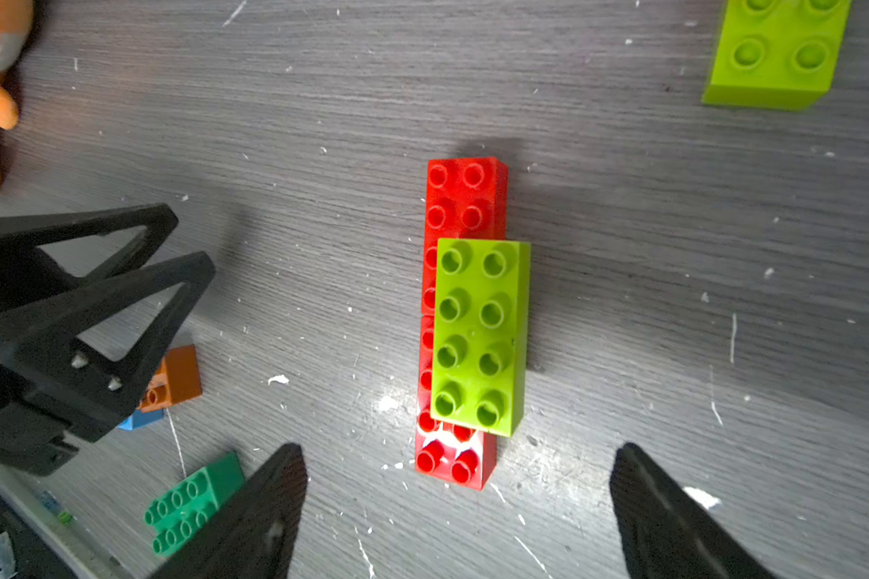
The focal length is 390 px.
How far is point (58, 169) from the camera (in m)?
0.333
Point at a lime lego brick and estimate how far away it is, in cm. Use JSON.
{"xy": [479, 358], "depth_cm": 13.4}
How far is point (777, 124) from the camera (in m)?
0.135
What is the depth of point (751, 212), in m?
0.138
